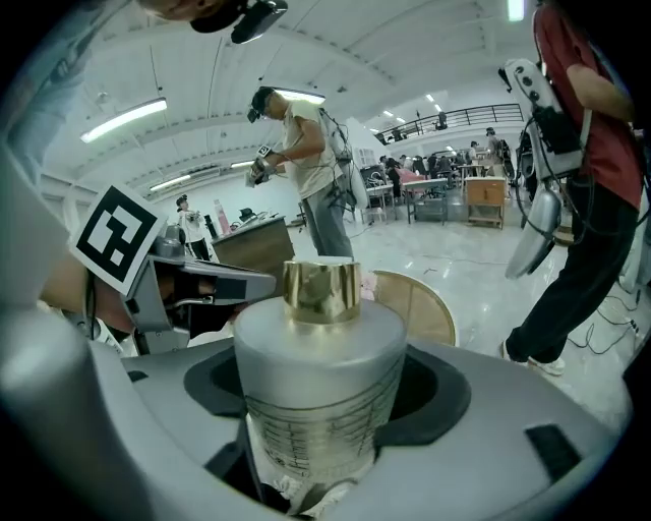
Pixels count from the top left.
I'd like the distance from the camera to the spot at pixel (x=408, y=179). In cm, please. It's about 281.9 cm away.
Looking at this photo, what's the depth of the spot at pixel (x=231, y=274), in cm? Estimated at 13.5 cm.
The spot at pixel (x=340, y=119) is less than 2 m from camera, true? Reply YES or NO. NO
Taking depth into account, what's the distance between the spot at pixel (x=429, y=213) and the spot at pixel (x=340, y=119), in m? Looks like 2.952 m.
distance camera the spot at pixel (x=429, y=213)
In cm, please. Its depth is about 243.0 cm.
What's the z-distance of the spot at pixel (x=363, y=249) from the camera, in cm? It's 206.3 cm away.
